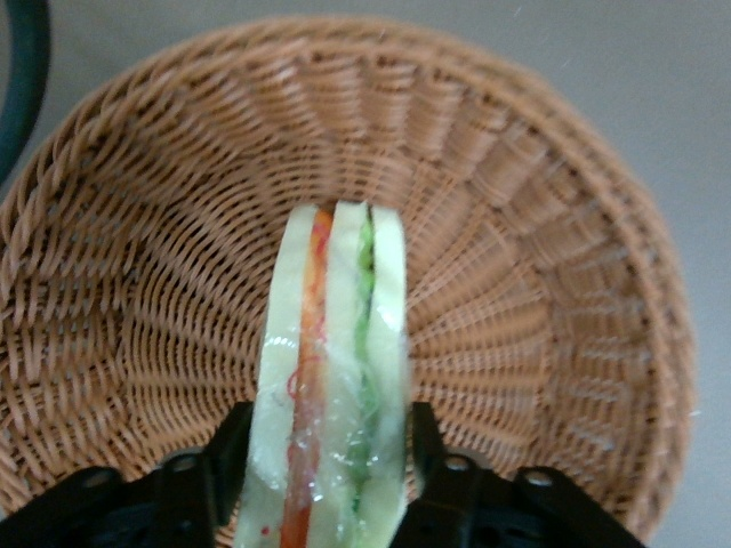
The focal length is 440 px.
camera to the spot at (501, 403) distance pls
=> About 217 mm from the camera.
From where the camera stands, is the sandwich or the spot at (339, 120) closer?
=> Looks like the sandwich.
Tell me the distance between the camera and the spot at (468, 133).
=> 180 mm from the camera.
